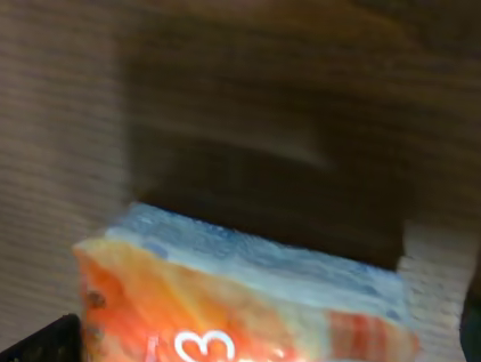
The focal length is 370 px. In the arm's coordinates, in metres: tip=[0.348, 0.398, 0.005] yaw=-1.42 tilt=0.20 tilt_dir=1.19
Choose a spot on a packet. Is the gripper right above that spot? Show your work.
Packet: pixel (239, 323)
Spot straight below the gripper: (264, 340)
Error right in the image ≈ -0.003 m
Error up in the image ≈ 0.016 m
Image right, in the arm's axes = (cos(yaw), sin(yaw)) = (cos(-1.42), sin(-1.42)) = (0.150, -0.989)
Image up, in the arm's axes = (-sin(yaw), cos(yaw)) = (0.989, 0.150)
Move = error right × image right + error up × image up = -0.003 × (0.150, -0.989) + 0.016 × (0.989, 0.150) = (0.015, 0.005) m
Target = tip + move = (0.348, 0.398) + (0.015, 0.005) = (0.363, 0.403) m
Length of the move = √(0.015² + 0.005²) = 0.016 m
Lined up (within 0.02 m)? 0.016 < 0.02, so yes
